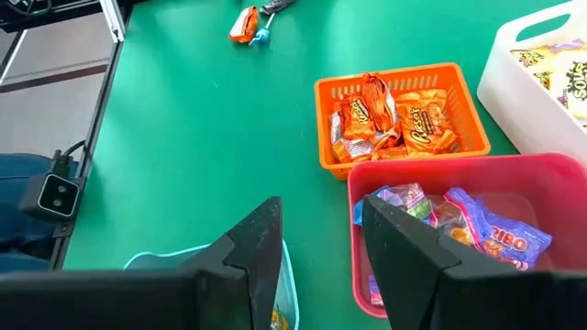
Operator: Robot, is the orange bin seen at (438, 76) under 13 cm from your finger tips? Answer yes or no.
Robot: no
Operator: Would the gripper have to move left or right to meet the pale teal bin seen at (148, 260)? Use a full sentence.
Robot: Horizontally, the pale teal bin seen at (148, 260) is offset from the gripper to the left.
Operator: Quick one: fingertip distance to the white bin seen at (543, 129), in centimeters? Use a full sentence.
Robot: The distance separating the white bin seen at (543, 129) from the fingertips is 27.8 cm.
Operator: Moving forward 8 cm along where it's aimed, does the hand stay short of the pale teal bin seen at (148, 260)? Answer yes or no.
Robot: yes
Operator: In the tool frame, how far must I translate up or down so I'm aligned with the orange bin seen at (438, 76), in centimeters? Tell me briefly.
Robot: The gripper should go 3.2 cm up.
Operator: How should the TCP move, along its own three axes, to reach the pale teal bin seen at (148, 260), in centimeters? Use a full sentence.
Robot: Shift 14.5 cm to the left, 12.6 cm down and 13.1 cm forward.
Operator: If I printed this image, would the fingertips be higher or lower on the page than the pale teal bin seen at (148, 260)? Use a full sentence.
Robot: In the image, the fingertips appear higher than the pale teal bin seen at (148, 260).
